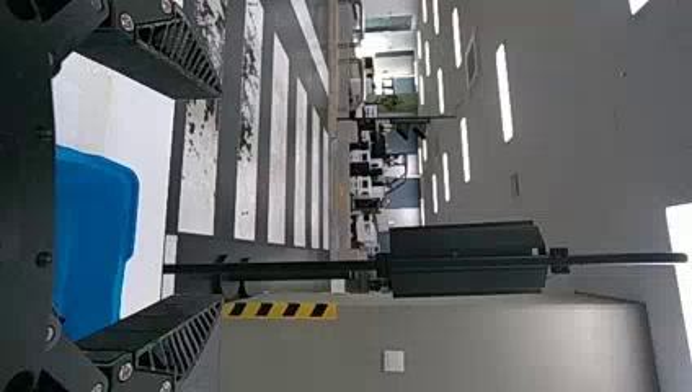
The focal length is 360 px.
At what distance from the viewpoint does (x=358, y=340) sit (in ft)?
7.563

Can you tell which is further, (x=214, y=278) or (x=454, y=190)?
(x=454, y=190)

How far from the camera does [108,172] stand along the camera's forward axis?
45.0 cm

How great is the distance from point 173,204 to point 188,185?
189 millimetres

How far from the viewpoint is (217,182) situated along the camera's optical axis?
245.7cm

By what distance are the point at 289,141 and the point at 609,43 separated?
315.5cm

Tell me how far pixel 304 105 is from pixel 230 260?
3.083 meters

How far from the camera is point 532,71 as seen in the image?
3.774m

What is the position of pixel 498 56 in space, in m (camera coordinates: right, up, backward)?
(1.973, 1.853, -4.729)

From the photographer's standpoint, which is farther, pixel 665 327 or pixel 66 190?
pixel 665 327

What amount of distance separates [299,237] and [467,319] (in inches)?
108.56

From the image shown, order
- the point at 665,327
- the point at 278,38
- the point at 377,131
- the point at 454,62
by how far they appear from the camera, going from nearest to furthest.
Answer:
1. the point at 665,327
2. the point at 278,38
3. the point at 454,62
4. the point at 377,131

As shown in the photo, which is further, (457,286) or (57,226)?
(457,286)

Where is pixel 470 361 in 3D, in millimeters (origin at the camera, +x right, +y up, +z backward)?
(749, -1052, -2211)

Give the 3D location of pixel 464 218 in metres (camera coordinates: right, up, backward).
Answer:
(2.405, -0.507, -7.555)

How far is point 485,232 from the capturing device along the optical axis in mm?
1707

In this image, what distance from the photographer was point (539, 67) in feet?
11.863

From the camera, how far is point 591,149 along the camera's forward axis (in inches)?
106.10

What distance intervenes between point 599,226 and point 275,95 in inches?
125.60

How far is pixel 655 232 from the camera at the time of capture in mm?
2051

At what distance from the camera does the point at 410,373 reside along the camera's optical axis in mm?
2236

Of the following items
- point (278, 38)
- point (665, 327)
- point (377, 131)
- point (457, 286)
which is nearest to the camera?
point (457, 286)

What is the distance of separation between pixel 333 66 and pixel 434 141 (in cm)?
361.6
